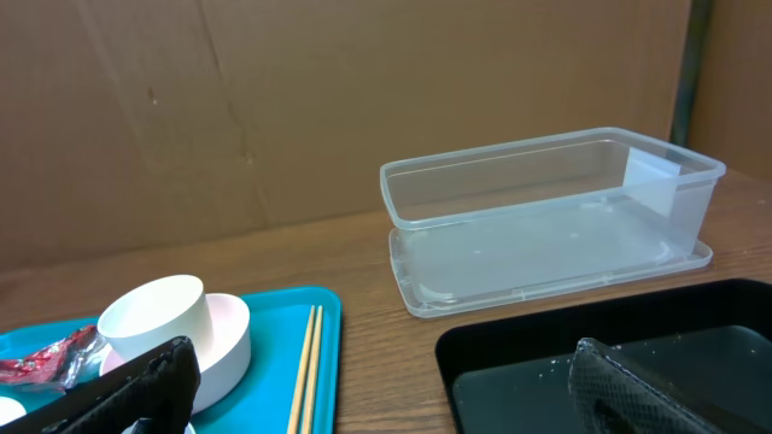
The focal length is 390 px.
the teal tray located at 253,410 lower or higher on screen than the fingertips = lower
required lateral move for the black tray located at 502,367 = right
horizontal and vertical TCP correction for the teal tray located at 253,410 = 10.5 centimeters left / 20.2 centimeters down
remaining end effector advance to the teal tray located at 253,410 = 14.8 centimeters
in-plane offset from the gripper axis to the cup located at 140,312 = 20.1 centimeters left / 13.5 centimeters down
